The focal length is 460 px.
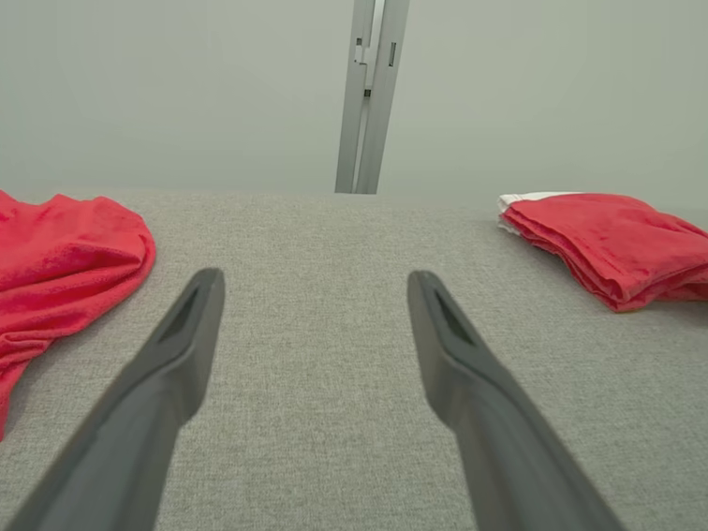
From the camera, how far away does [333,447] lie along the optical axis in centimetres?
22.8

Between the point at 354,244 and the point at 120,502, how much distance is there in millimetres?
341

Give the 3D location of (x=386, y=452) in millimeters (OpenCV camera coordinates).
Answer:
(16, 93, 231)

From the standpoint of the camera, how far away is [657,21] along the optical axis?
0.777 metres

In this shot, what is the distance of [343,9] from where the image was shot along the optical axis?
688 millimetres

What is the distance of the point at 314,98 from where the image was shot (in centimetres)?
74.7

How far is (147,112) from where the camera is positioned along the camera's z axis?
0.708 meters

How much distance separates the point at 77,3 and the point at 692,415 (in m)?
0.828

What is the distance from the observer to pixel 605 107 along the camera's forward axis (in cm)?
84.1

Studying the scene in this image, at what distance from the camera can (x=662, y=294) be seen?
1.223 feet

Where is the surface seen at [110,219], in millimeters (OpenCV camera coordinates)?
(-180, -34, 322)

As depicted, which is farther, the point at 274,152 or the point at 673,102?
the point at 673,102

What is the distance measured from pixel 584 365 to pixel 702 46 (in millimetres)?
805

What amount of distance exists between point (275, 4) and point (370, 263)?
19.95 inches

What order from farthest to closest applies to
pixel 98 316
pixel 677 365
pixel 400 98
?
pixel 400 98 → pixel 677 365 → pixel 98 316

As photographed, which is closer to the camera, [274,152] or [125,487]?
[125,487]

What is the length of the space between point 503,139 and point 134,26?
2.083ft

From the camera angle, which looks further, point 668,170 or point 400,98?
point 668,170

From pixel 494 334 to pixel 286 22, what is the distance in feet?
1.928

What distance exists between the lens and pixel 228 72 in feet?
2.299

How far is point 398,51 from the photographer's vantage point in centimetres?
73.0

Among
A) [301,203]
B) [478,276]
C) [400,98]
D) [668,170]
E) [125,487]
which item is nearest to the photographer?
[125,487]

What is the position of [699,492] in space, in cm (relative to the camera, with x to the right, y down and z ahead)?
(17.3, 11.4, 24.3)
